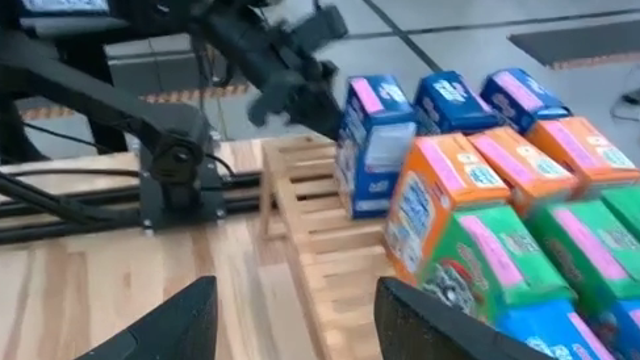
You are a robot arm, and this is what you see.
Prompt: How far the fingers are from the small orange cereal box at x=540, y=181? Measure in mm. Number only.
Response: 269

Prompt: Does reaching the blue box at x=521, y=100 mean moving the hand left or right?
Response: right

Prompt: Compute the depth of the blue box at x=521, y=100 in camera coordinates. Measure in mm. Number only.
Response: 363

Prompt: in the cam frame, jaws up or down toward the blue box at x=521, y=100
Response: up

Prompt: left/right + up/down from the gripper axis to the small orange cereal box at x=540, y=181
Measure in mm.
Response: right: 187, down: 21

